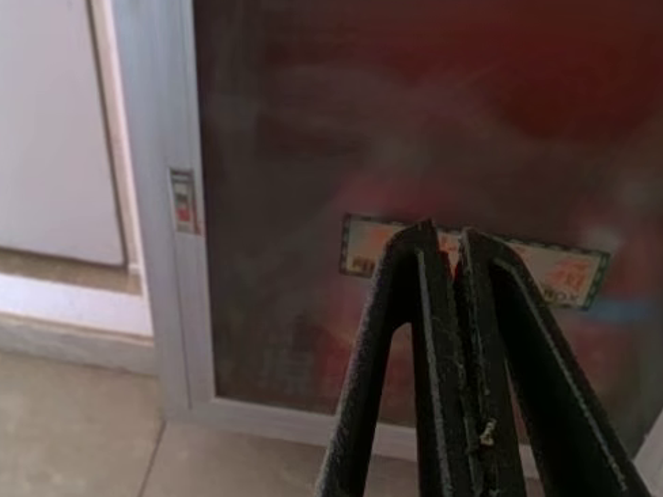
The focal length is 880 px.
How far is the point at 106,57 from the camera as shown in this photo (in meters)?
1.062

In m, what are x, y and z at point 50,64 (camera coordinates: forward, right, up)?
(1.081, -0.334, 0.220)

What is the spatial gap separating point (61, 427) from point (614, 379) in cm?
81.6

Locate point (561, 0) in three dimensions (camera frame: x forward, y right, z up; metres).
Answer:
(0.693, 0.182, 0.196)

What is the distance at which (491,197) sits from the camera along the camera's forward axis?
0.838 meters

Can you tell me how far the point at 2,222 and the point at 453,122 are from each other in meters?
0.765

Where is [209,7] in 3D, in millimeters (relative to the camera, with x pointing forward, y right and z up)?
(753, -101, 202)

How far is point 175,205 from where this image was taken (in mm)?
912

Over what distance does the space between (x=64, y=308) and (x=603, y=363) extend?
0.801m

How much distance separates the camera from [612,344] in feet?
3.100

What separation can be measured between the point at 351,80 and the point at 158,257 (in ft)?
1.046

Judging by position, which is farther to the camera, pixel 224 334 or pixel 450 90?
pixel 224 334

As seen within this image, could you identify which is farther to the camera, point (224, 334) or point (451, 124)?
point (224, 334)

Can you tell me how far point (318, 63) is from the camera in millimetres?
772

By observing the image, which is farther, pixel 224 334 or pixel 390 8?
pixel 224 334

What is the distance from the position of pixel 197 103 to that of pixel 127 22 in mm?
94

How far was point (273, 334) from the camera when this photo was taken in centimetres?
103.1

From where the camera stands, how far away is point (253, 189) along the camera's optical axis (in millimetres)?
884

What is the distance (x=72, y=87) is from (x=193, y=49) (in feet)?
1.227

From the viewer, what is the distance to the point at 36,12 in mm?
1037

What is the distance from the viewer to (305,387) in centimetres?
109.4
